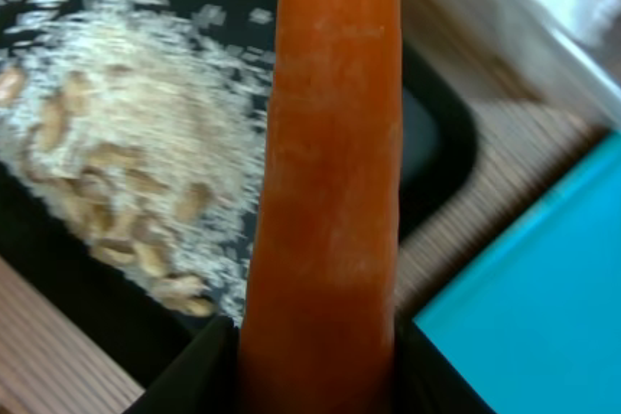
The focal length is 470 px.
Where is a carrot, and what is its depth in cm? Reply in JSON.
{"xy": [325, 130], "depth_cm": 7.6}
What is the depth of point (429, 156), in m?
0.22
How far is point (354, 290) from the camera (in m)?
0.07
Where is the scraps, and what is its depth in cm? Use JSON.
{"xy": [123, 188], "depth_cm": 22.5}
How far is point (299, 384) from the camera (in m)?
0.07
